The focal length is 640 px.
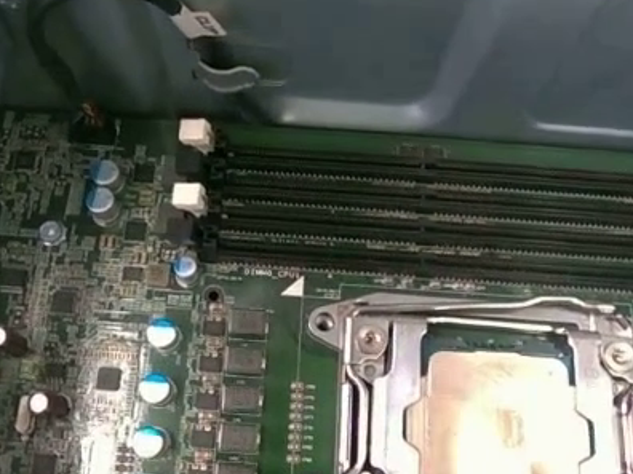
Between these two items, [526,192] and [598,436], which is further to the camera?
[526,192]

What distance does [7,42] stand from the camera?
0.158 metres

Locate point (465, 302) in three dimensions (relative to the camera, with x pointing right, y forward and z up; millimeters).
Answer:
(43, 184, -19)

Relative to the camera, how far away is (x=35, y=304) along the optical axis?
0.176 m

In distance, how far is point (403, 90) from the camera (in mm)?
191

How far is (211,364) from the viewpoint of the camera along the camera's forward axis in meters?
0.173

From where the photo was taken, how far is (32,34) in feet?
0.499

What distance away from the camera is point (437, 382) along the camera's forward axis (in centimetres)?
17.1

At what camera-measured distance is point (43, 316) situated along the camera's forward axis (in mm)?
175

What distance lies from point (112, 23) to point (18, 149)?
0.058m

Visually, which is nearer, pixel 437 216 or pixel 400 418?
pixel 400 418

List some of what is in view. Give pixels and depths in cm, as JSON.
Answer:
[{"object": "lowered cpu cover", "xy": [499, 313], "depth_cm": 18.5}]

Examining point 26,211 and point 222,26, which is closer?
point 222,26

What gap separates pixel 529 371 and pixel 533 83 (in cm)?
7.9

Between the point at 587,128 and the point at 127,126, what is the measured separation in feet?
0.467

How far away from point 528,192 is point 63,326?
0.144 m

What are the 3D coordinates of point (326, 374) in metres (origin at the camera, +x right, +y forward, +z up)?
(0.003, 0.176, -0.038)

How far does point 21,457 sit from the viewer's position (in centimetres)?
16.2
